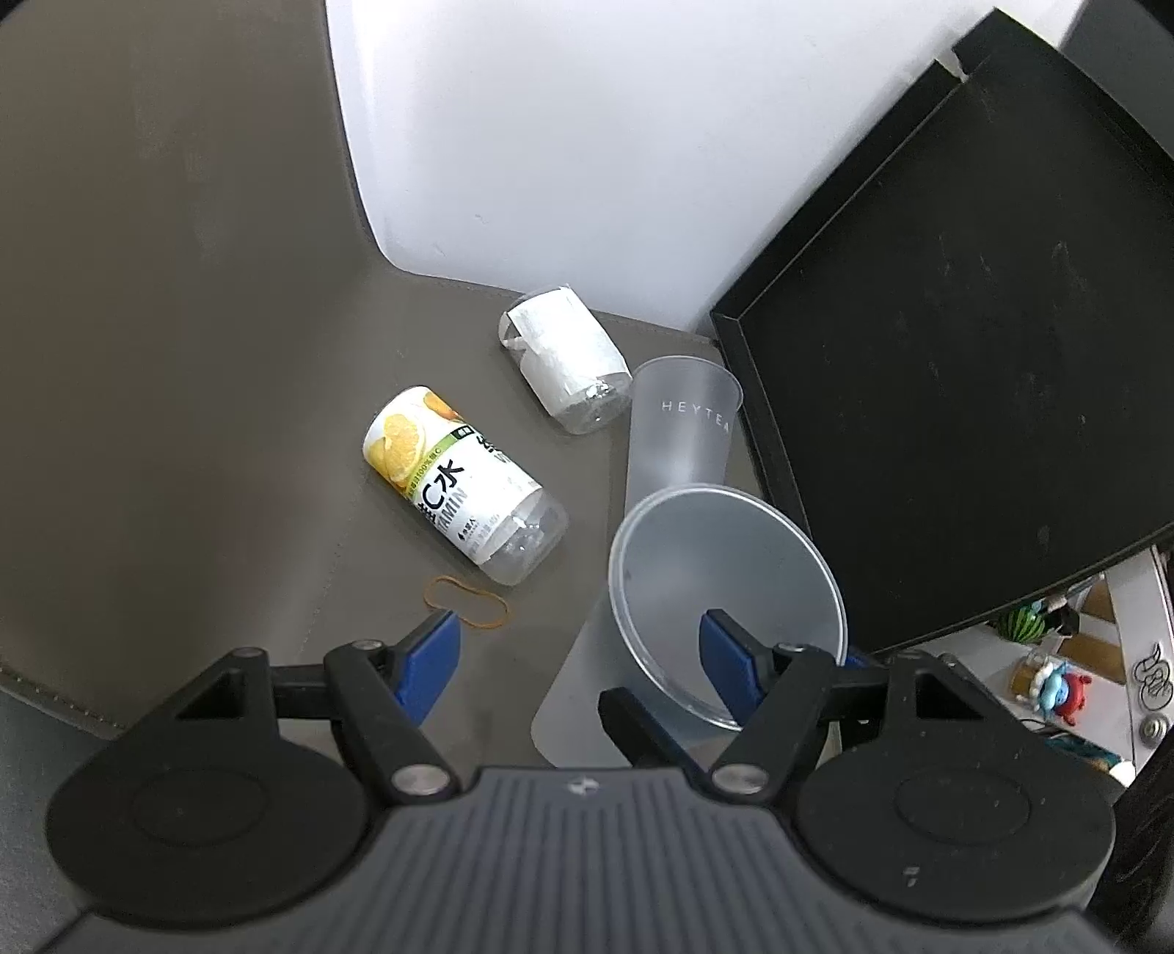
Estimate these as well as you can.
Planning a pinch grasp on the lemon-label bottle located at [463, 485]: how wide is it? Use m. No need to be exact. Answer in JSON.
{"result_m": 0.06}
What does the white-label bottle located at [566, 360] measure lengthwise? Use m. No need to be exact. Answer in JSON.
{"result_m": 0.11}
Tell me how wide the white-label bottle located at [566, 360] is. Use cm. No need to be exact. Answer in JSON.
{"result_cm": 7}
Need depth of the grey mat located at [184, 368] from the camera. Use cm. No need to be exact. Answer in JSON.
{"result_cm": 21}
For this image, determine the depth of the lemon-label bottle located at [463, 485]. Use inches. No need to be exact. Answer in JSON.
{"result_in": 12}
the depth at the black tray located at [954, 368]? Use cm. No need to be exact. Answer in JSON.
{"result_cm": 32}
